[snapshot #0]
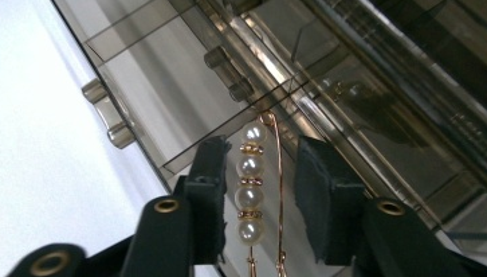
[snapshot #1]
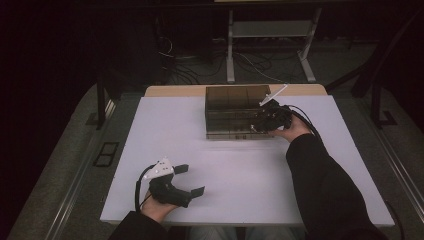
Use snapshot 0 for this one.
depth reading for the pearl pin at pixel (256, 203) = 10 centimeters
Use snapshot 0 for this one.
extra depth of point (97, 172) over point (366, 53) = 10 centimeters
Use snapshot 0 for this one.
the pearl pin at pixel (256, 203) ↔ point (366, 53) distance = 6 centimeters
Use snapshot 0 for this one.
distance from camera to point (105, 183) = 16 centimeters
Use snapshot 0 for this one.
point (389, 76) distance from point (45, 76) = 20 centimeters
